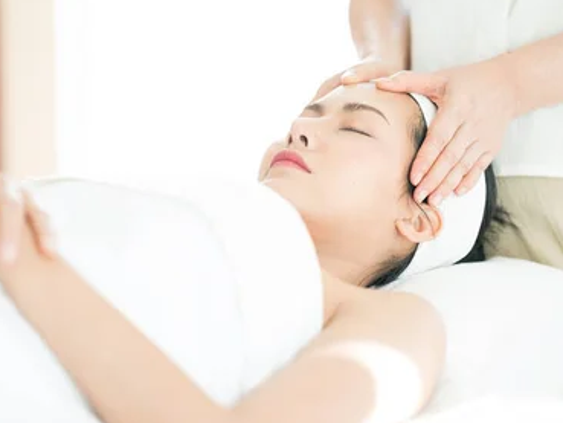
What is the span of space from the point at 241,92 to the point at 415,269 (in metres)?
1.78

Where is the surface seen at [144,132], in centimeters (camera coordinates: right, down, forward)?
(-50, -29, 338)

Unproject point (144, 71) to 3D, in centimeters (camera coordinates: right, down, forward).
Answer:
(-49, -51, 335)

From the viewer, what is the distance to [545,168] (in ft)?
4.71

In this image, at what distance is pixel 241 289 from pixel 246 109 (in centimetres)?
216

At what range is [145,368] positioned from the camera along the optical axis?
850 millimetres

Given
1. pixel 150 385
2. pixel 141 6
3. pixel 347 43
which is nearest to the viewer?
pixel 150 385

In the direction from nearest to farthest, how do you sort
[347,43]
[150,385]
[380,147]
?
1. [150,385]
2. [380,147]
3. [347,43]

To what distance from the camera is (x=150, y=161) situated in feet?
10.9

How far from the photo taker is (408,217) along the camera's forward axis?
1.33m

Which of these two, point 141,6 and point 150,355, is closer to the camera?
point 150,355

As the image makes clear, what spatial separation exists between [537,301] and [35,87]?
114 inches

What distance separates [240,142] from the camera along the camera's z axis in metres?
3.09

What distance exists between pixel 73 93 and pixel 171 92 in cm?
49

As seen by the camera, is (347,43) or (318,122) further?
(347,43)

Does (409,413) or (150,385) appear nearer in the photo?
(150,385)

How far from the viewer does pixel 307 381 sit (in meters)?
0.91

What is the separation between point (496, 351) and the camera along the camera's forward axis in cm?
116

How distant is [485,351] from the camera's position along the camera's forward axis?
1158mm

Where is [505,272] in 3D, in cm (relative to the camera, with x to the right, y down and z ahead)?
(32, 9, 132)

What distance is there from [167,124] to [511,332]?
7.48 ft

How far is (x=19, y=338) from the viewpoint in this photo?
84 cm

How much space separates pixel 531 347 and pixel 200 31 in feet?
7.39
